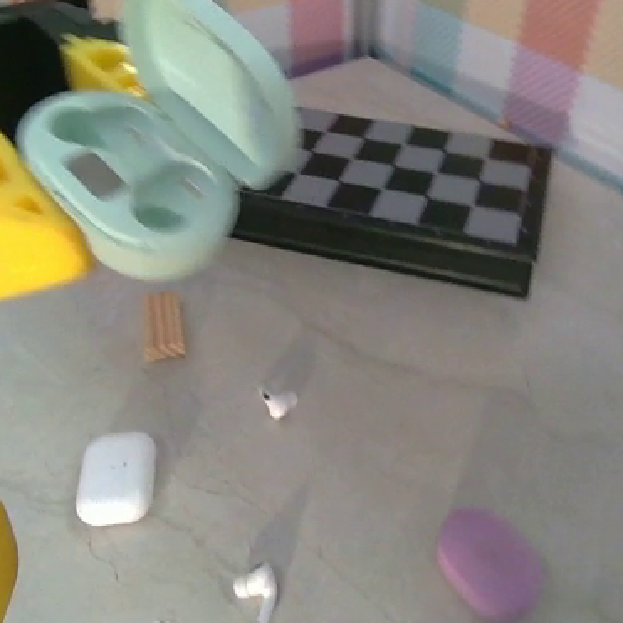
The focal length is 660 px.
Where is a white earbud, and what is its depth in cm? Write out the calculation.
Position in the image: (261, 583)
Endpoints: (248, 573), (272, 611)
Apparent span = sqrt((272 - 248)^2 + (611 - 573)^2) = 45 px
Physical span: about 2.4 cm
Distance from the camera = focal length * physical span / apparent span = 660 * 2.4 / 45 = 35.2 cm
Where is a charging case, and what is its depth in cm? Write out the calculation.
Position in the image: (148, 172)
Endpoints: (79, 227), (250, 35)
Apparent span = sqrt((250 - 79)^2 + (227 - 35)^2) = 257 px
Physical span: about 5.9 cm
Distance from the camera = focal length * physical span / apparent span = 660 * 5.9 / 257 = 15.2 cm
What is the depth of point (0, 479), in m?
0.414
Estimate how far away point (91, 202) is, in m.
0.153
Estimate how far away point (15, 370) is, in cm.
48.1
